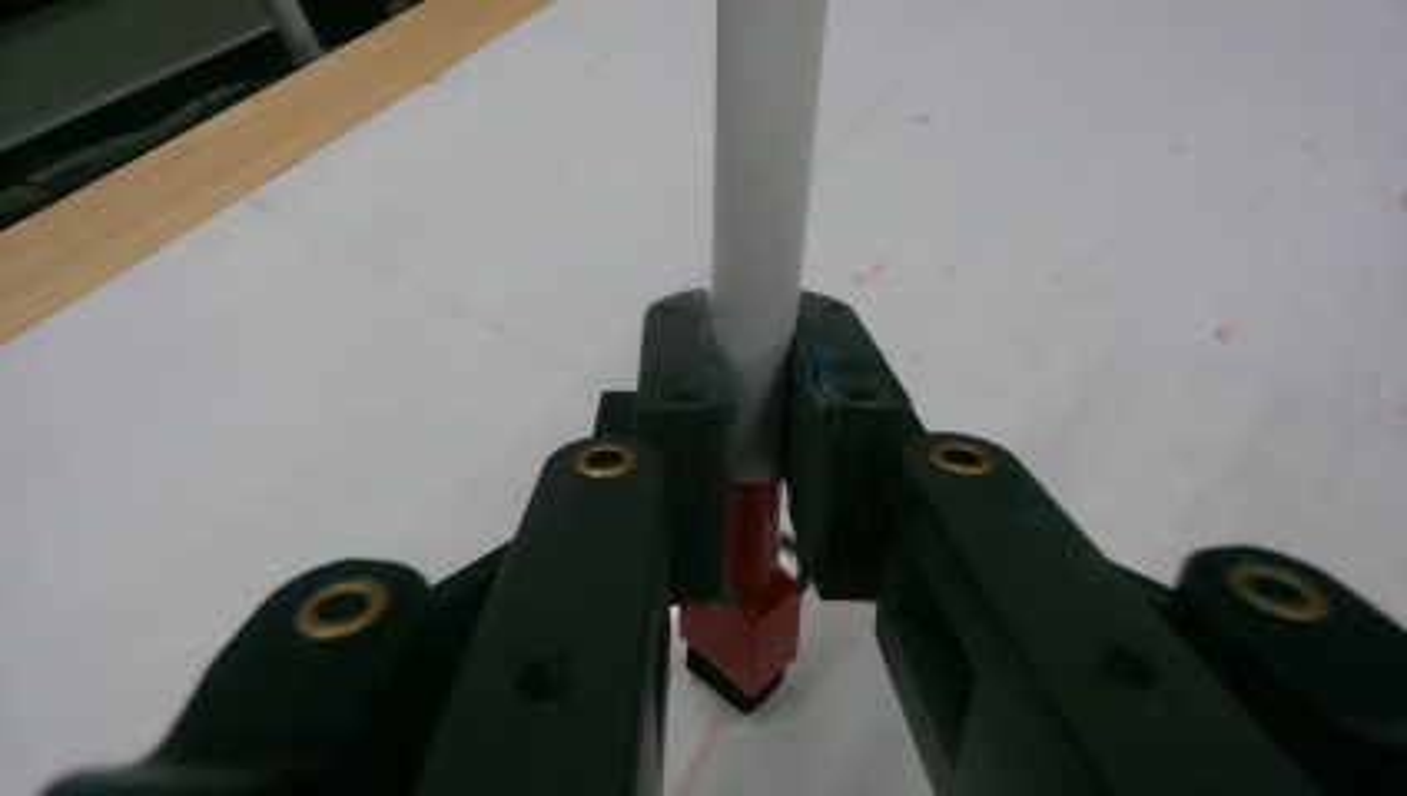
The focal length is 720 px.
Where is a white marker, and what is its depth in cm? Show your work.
Location: (748, 247)
Opposite edges: (714, 241), (800, 242)
Apparent size = √((800 - 714)² + (242 - 241)²) = 86 px
True size ≈ 1.0 cm
Distance = focal length × true size / apparent size = 720 × 1.0 / 86 = 8.4 cm
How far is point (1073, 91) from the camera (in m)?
0.231
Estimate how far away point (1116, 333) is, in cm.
16.8
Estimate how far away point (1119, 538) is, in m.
0.137
